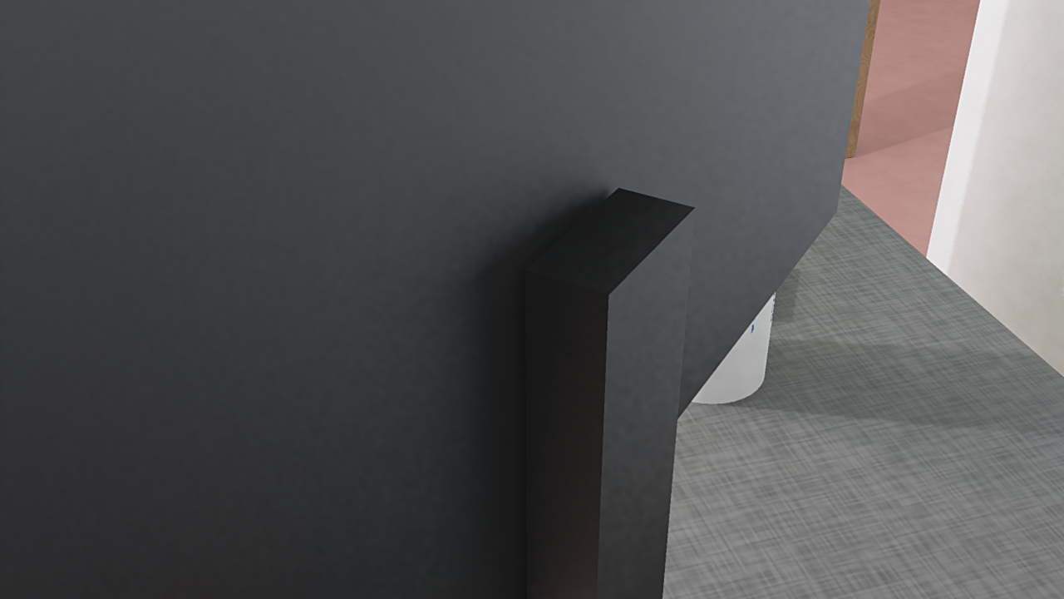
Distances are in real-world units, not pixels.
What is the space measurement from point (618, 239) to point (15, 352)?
0.18m

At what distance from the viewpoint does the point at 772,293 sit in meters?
0.55

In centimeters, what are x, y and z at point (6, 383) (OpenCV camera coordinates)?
(-7.8, 1.2, 17.2)

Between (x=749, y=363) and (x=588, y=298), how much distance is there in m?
0.42

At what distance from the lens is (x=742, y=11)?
15.96 inches

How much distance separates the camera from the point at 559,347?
31.5cm

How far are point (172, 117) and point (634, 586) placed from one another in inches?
10.11

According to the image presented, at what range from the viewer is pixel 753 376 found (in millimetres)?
715

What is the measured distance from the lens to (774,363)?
750 millimetres

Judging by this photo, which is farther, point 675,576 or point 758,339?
point 758,339

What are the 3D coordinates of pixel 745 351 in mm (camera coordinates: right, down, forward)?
(128, 31, 698)

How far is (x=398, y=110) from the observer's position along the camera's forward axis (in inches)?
9.45

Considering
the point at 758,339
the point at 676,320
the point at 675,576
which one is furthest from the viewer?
the point at 758,339

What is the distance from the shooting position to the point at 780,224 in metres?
0.53

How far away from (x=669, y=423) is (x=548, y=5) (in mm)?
150

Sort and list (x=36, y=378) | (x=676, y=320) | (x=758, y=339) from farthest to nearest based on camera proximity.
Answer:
(x=758, y=339)
(x=676, y=320)
(x=36, y=378)

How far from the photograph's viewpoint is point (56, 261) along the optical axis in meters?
0.17

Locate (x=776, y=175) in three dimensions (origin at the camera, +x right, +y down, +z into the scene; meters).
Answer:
(0.106, -0.054, 0.500)

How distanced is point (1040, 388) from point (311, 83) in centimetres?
63.4

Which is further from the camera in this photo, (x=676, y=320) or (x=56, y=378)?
(x=676, y=320)

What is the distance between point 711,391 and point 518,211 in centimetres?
43.2

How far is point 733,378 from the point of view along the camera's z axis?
706 millimetres

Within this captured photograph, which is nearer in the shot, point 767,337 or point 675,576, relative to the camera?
point 675,576
